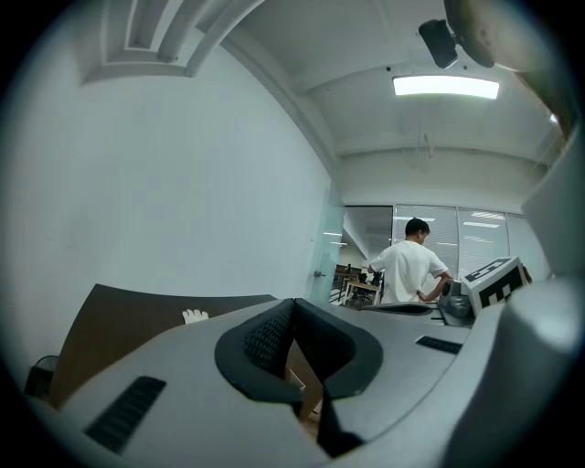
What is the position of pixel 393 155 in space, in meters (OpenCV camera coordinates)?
(2.643, -2.082, 2.929)

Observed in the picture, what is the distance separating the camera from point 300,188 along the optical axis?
1.75m

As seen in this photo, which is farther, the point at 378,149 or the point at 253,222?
the point at 378,149

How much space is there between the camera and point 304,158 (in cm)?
180.2

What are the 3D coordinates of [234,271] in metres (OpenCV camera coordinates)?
(-0.479, 0.299, 1.032)

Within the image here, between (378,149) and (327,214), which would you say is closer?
(327,214)

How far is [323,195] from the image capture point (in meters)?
2.36

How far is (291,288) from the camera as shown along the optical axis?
5.622 ft

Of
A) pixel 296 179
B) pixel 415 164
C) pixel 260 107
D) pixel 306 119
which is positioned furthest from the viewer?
pixel 415 164

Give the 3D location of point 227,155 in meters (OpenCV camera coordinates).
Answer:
(-0.503, -0.585, 0.895)

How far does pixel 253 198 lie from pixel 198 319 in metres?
0.95

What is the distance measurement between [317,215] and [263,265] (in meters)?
1.30

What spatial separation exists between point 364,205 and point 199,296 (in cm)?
347.9

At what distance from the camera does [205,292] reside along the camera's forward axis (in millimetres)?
827

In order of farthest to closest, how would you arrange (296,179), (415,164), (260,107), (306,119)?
(415,164), (306,119), (296,179), (260,107)

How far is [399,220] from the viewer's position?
2550mm

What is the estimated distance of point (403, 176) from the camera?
269.9cm

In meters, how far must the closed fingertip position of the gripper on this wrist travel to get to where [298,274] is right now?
1.81

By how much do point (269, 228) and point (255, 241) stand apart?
20.8cm

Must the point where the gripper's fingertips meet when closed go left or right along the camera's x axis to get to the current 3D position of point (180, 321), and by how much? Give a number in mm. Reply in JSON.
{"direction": "left", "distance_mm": 530}

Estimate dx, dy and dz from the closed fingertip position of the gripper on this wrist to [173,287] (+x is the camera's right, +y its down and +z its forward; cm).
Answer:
(-75.0, 27.7, 54.4)

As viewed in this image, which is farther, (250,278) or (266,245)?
(266,245)

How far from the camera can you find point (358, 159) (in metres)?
3.44

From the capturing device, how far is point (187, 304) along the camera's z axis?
2.049 feet

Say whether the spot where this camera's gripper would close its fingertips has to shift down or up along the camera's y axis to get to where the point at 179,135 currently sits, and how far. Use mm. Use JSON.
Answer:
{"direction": "up", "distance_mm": 662}

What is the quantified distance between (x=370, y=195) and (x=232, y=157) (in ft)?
10.43

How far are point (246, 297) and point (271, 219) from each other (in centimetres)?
75.5
